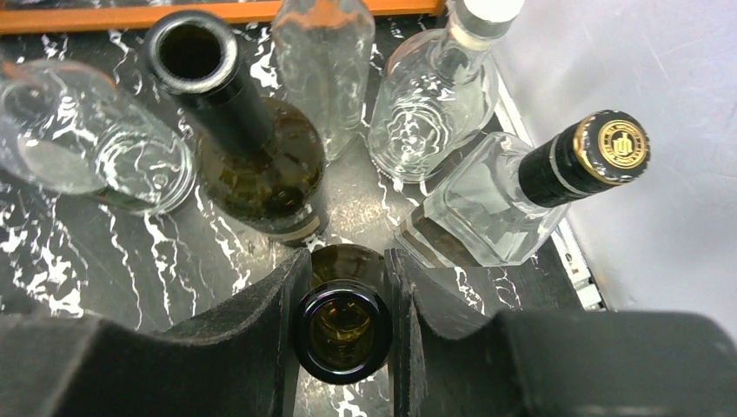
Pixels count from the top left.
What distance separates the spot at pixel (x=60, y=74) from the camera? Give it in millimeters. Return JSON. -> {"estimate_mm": 237}
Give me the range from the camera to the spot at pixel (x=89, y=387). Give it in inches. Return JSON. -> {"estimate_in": 1.3}
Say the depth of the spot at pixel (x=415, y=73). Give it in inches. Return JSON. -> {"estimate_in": 10.7}
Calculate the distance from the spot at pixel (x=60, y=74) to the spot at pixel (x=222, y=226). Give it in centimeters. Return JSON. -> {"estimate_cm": 18.8}
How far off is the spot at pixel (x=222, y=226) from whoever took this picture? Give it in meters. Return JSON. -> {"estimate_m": 0.389}
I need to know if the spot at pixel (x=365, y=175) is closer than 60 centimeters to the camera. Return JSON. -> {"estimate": true}
